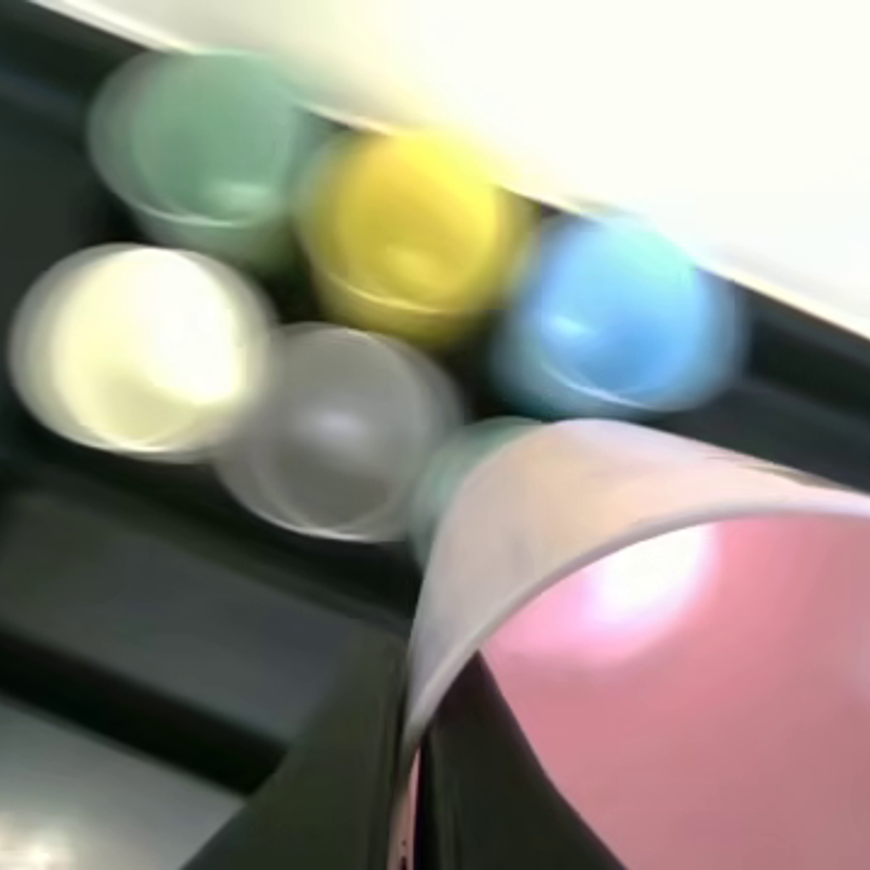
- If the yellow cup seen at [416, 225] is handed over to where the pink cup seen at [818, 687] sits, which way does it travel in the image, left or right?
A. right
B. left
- A
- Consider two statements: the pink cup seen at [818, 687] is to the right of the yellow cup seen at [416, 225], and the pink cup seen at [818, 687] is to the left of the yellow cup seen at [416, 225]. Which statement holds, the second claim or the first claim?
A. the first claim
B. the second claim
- A
